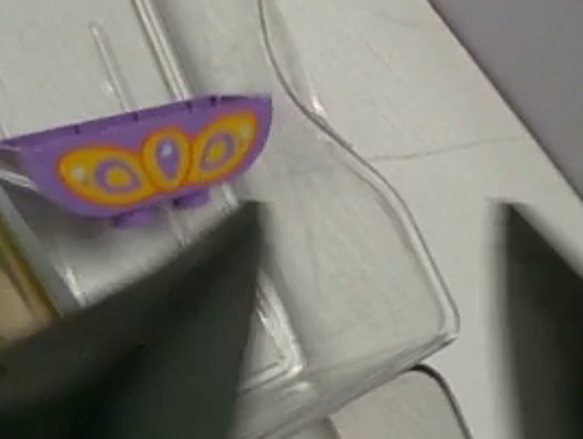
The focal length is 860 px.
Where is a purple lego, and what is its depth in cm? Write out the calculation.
Location: (123, 165)
Edges: (34, 188), (265, 139)
Size in the image = sqrt((265 - 34)**2 + (188 - 139)**2) = 236 px
Real size ~ 6.3 cm
Depth = focal length * real size / size in the image = 860 * 6.3 / 236 = 23.0 cm
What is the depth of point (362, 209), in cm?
26.4
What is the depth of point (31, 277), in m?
0.16
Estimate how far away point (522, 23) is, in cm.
29.4
